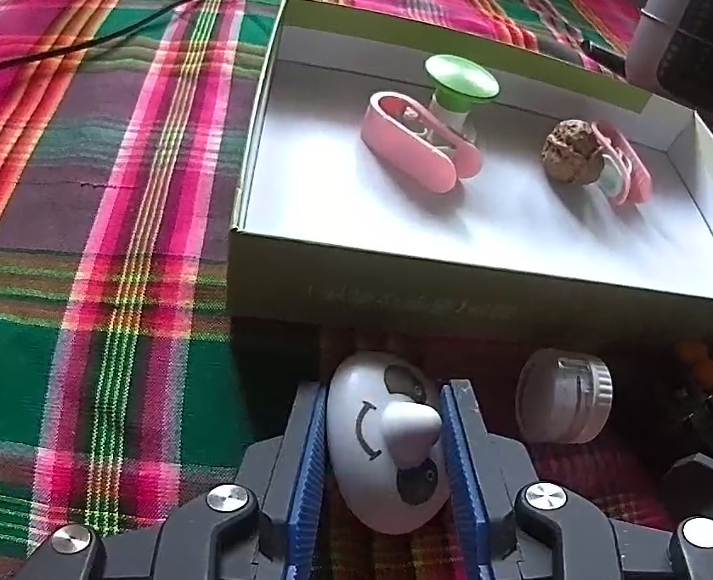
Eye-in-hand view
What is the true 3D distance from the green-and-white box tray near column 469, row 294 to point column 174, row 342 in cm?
8
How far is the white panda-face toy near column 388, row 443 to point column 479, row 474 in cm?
3
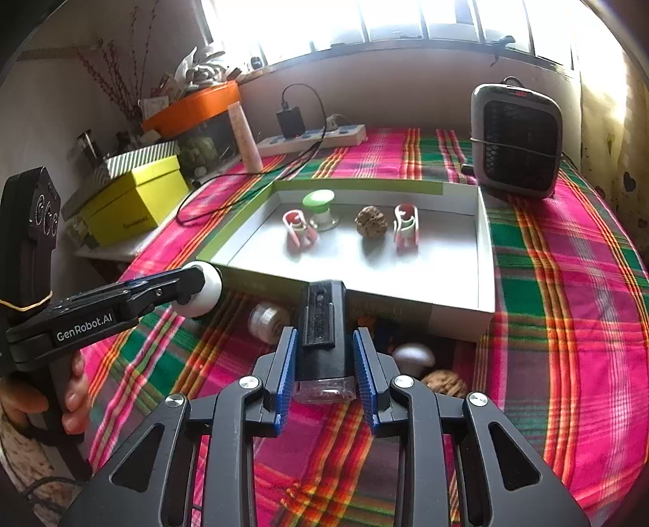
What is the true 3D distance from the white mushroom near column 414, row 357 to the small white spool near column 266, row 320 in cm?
10
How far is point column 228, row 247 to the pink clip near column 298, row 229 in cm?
8
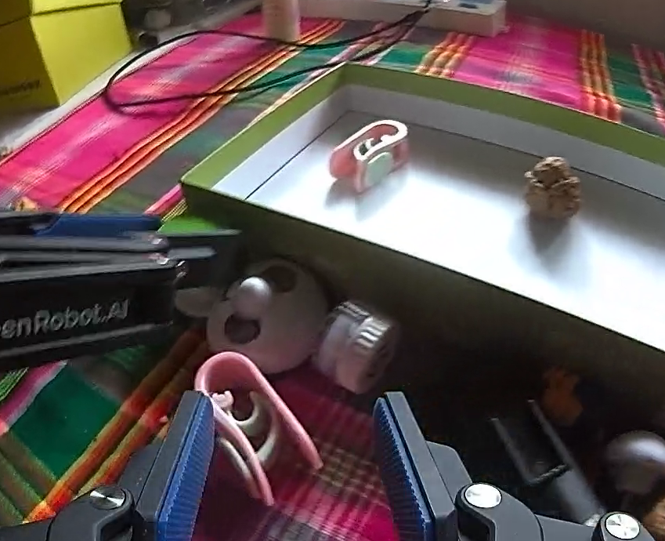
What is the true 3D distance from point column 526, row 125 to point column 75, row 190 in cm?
27
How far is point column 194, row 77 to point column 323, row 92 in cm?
16
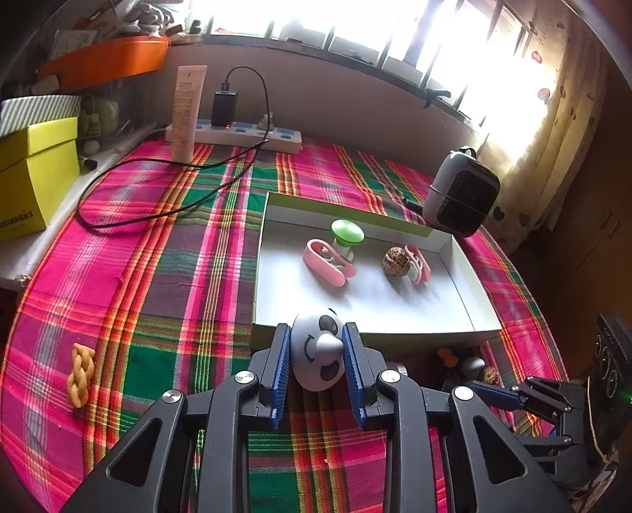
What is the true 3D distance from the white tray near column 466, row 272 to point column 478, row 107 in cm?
68
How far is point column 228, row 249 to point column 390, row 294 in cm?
16
